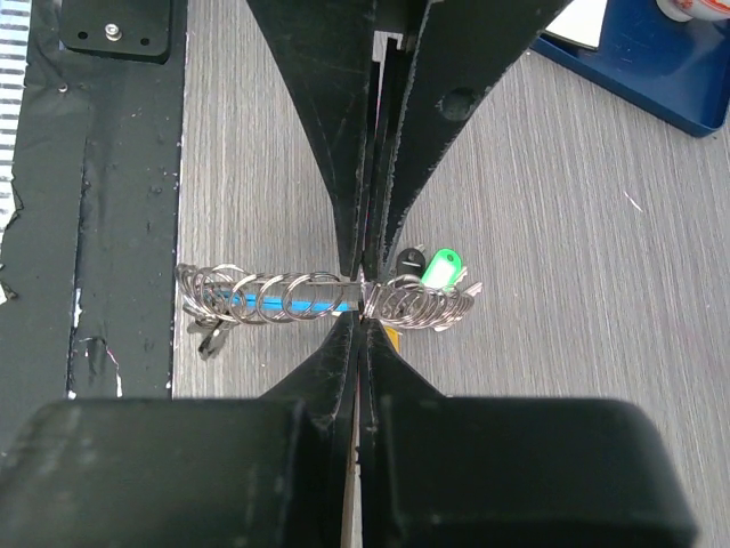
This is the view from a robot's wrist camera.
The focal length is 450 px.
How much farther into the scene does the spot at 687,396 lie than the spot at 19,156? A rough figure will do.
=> 7 cm
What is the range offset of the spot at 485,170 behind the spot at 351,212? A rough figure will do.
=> 24 cm
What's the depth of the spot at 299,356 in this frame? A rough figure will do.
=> 30 cm
